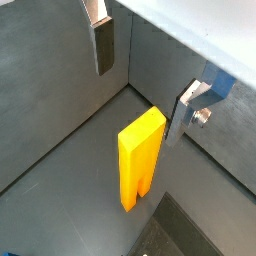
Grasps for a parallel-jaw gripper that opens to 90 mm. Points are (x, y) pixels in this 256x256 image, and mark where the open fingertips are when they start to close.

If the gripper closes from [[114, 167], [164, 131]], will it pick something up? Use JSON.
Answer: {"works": true}

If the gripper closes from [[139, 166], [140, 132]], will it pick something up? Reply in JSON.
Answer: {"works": false, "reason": "too_narrow"}

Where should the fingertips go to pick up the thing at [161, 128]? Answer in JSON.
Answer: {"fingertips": [[123, 127], [160, 171]]}

